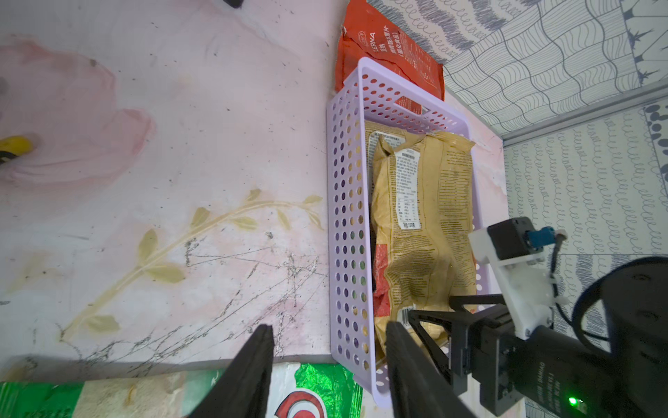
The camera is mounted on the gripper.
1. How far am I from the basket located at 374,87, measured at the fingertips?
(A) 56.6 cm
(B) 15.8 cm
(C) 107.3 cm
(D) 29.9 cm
D
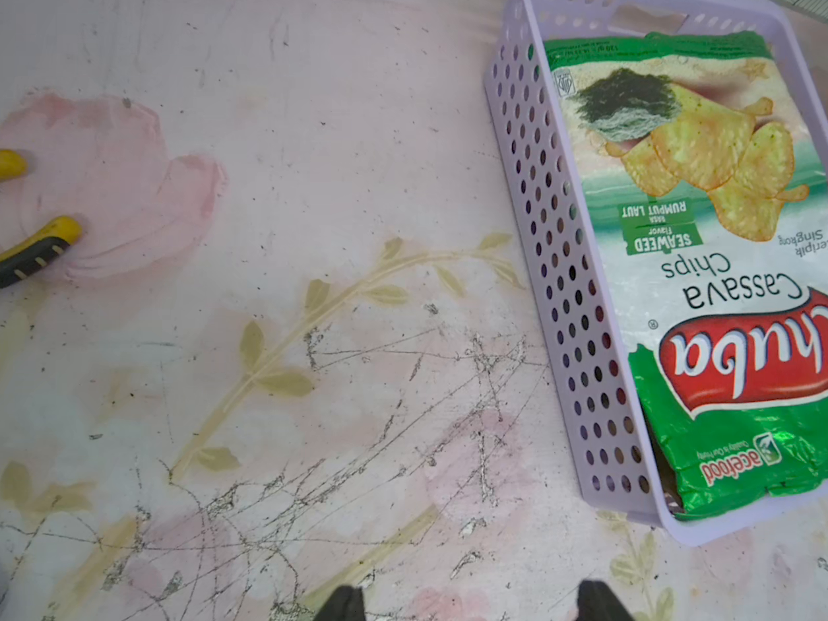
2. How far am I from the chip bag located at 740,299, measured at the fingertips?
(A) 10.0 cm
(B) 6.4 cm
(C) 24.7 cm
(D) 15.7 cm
C
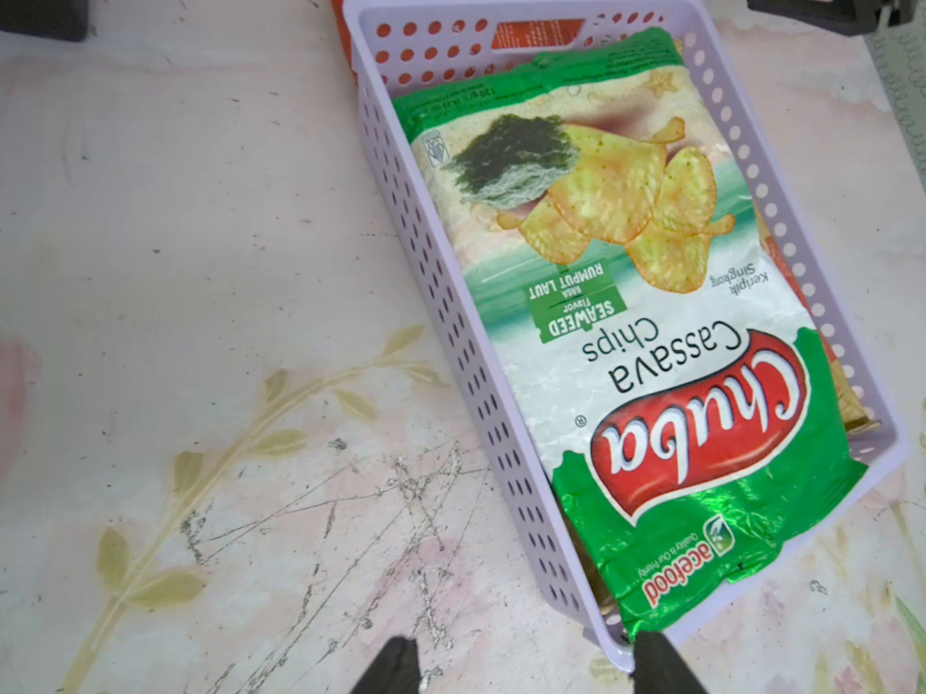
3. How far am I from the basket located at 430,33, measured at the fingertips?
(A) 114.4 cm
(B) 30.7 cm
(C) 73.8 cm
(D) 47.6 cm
B
